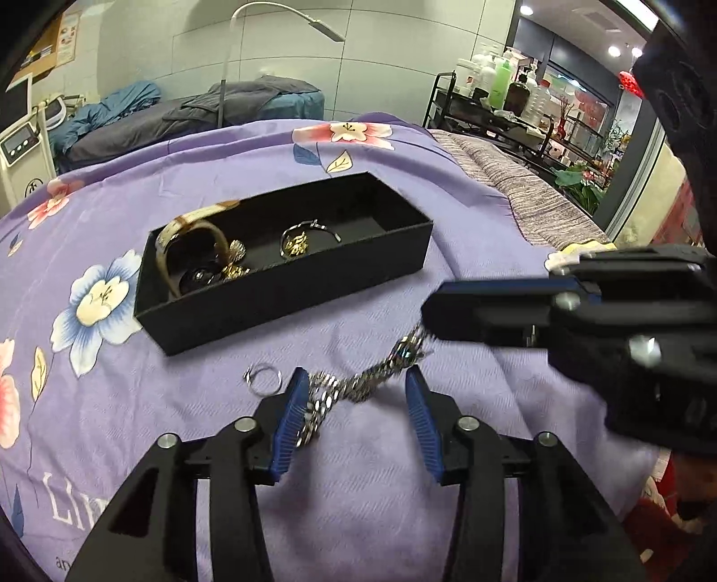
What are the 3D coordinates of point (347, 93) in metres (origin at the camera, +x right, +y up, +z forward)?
(-0.052, 1.022, 1.058)

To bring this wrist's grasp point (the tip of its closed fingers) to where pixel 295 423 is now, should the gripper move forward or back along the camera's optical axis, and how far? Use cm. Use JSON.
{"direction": "back", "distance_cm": 3.8}

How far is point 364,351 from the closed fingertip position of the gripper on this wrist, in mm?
27

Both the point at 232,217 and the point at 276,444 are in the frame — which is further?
the point at 232,217

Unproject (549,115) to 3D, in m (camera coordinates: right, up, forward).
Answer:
(0.590, 0.577, 0.543)

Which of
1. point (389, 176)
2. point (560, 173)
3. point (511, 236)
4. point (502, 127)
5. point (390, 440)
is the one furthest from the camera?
point (560, 173)

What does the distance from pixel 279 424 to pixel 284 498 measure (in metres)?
0.056

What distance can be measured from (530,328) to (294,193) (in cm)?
19.7

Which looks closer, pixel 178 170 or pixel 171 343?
pixel 171 343

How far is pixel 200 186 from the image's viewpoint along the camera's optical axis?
0.926ft

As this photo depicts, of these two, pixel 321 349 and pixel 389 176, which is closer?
pixel 321 349

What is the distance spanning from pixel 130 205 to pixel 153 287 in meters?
0.229

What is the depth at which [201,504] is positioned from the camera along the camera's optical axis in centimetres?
9.0

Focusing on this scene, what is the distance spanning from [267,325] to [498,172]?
41.8 centimetres

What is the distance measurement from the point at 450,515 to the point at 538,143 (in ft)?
2.991

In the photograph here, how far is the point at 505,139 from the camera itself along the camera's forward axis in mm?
627

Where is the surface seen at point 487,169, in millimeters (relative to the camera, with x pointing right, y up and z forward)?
(216, 221, 382)

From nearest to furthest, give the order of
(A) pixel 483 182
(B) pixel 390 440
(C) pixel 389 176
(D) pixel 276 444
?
(D) pixel 276 444 → (B) pixel 390 440 → (C) pixel 389 176 → (A) pixel 483 182

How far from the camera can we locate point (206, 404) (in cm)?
12.6

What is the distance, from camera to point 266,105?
2.143 ft

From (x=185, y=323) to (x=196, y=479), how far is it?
0.094 meters

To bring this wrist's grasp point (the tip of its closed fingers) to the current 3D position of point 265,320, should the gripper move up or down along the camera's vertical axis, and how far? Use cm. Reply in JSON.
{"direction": "up", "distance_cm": 2.4}

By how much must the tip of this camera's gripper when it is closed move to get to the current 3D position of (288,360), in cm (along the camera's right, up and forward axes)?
(-3.9, 0.2, 1.9)

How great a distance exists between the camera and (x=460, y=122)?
79.2 centimetres

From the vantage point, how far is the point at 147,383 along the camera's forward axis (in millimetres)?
127

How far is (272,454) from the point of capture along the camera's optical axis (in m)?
0.068

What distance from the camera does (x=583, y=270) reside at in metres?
0.073
